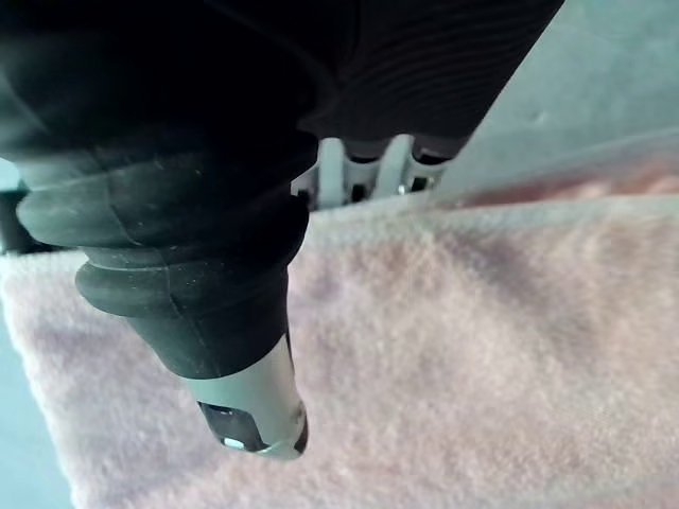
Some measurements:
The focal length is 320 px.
Let me know the depth of point <539, 29>. Answer in cm.
6.6

Give me the range from the camera to point <584, 109>. Answer in cm.
19.8

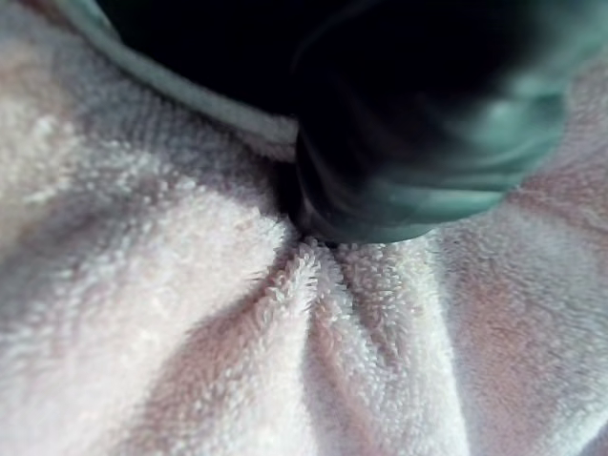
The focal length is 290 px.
Let me know the depth of point <134, 271>. Answer in cm.
7.2

Give me the range from the camera to point <109, 47>. Answer in cm.
8.1

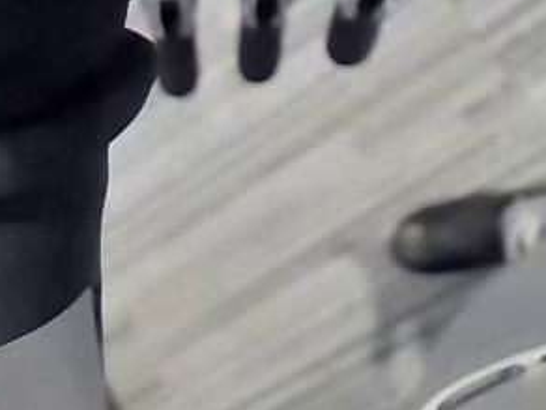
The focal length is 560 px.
Let me know the depth of point <307, 212>. Answer in cm.
64.6

Give me the range from the camera to point <71, 390>. Answer in cm.
9.0

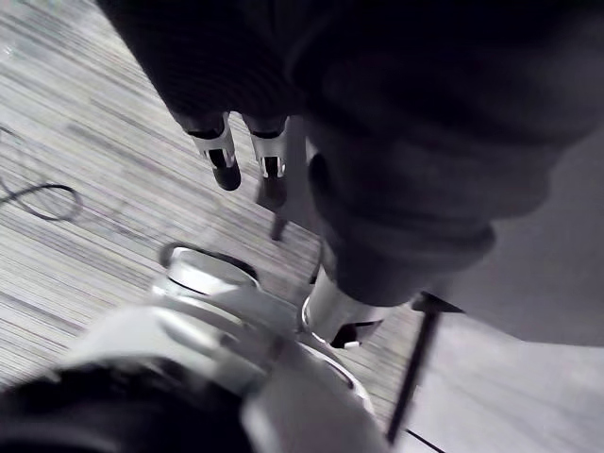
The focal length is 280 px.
Let me know the depth of point <150, 116>. Answer in cm.
63.1

Give me the range from the camera to point <307, 273>. Answer in cm.
66.1

